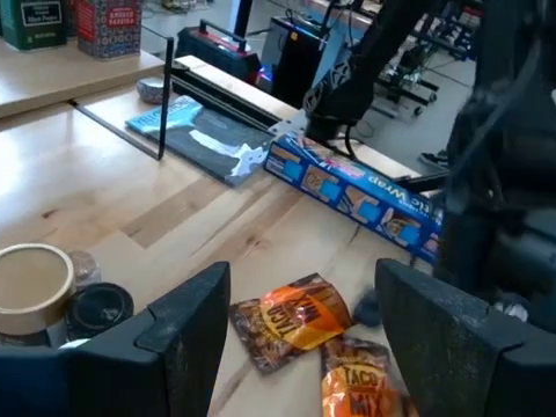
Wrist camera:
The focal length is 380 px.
In this picture, the tan-lidded jar at pixel 23,277 is left of the gripper or right? Tell me briefly.
Left for the tan-lidded jar at pixel 23,277.

State the distance between the gripper fingertips and the orange-brown packet at pixel 286,322. Answer in a sentence.
I estimate 30cm.

How much distance separates the camera from the tan-lidded jar at pixel 23,277? Answer in a sentence.
It's 25cm away.

